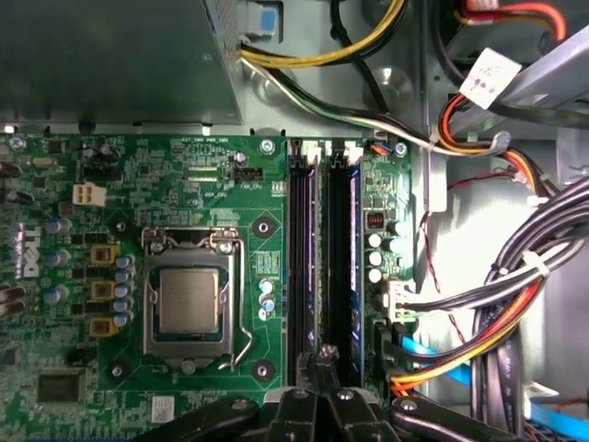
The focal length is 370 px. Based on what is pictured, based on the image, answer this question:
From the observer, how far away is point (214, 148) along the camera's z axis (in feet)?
0.644

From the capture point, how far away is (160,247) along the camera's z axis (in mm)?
189

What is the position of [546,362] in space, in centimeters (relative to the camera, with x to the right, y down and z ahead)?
(15.0, 8.1, 21.4)

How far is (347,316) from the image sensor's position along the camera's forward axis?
18.3cm

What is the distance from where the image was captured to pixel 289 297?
19.2 cm

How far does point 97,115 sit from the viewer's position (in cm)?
19.1

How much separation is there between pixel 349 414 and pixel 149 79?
5.61 inches

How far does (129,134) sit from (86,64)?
0.060 metres

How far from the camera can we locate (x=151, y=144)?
0.195 m

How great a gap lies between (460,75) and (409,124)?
0.232ft

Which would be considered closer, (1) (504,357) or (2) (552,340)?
(1) (504,357)

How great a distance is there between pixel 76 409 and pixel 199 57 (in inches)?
7.17

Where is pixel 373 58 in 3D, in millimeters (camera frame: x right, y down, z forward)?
(47, -98, 212)

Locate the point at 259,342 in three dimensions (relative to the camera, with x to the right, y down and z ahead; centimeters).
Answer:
(-1.7, 6.1, 19.1)

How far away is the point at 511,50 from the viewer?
19.5cm

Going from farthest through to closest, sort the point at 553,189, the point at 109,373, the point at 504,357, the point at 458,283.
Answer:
1. the point at 458,283
2. the point at 109,373
3. the point at 553,189
4. the point at 504,357

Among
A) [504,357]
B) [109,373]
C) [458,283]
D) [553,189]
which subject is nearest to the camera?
[504,357]

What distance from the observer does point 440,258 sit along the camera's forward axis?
211mm

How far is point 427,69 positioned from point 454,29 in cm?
3.0

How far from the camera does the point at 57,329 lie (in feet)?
0.616

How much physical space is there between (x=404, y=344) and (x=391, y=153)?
9.8cm

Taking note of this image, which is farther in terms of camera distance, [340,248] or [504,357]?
[340,248]
